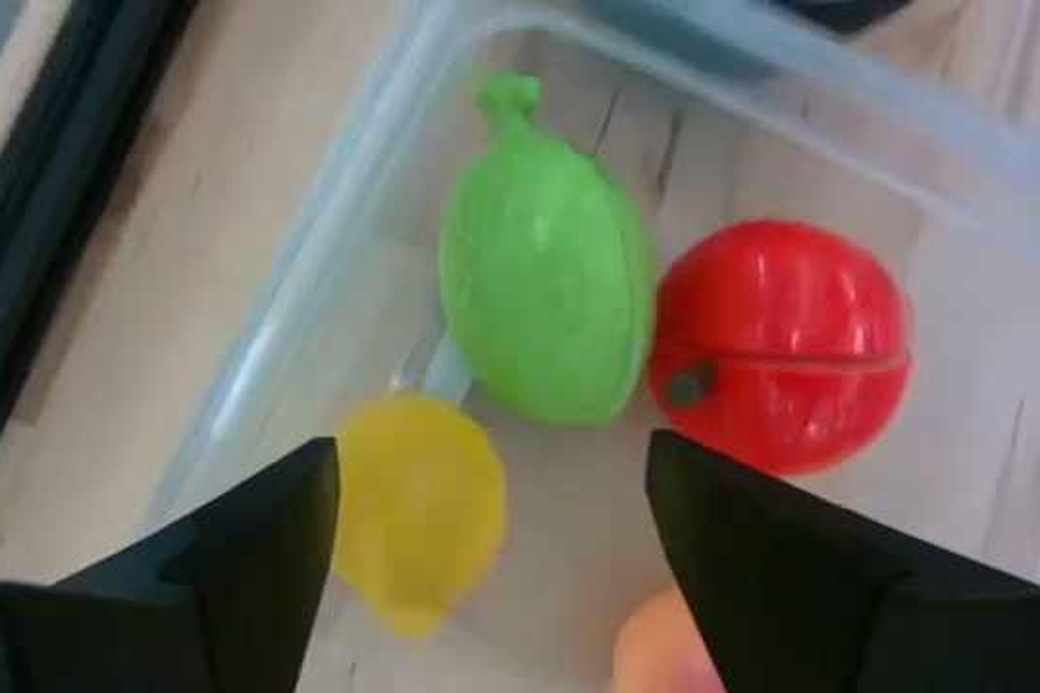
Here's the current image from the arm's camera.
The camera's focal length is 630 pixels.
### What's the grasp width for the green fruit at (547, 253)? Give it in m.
0.046m.

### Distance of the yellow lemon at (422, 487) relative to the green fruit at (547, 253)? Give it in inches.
2.1in.

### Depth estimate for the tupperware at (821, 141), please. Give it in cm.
18.9cm.

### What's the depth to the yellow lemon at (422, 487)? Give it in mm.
128mm.

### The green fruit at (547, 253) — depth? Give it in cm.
12.8cm.

